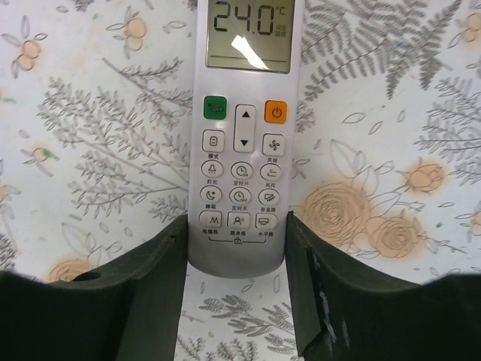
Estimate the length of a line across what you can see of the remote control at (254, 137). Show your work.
True size: about 4.4 cm
Edges: (191, 134), (292, 140)
Size in the image = sqrt((292 - 191)^2 + (140 - 134)^2) = 101 px
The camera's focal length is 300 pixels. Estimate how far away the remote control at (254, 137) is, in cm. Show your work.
Depth = focal length * true size / size in the image = 300 * 4.4 / 101 = 13.1 cm
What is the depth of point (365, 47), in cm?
15.6
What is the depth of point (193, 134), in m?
0.128
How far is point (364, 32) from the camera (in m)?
0.155
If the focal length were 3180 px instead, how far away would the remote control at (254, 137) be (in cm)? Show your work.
Depth = focal length * true size / size in the image = 3180 * 4.4 / 101 = 138.5 cm
